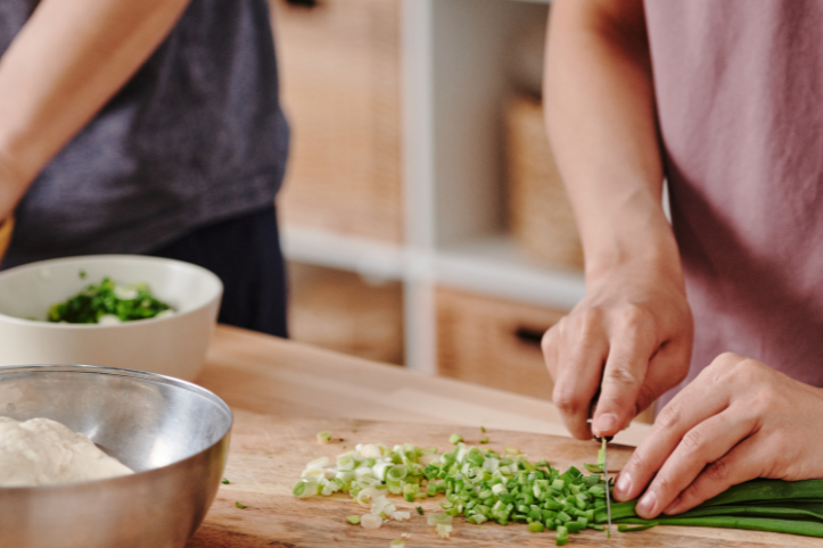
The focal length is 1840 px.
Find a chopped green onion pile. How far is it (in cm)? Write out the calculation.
Location: (459, 488)
Edge pixels: (303, 473), (601, 501)
Span in pixels = √((601 − 303)² + (501 − 473)²) = 299 px
True span ≈ 16.8 cm
Distance = focal length × true span / span in pixels = 1840 × 16.8 / 299 = 103.4 cm
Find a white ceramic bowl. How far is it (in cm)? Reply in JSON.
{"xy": [98, 341], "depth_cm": 116.4}
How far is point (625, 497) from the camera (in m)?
1.006
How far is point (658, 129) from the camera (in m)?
1.272
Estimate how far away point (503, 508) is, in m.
1.008
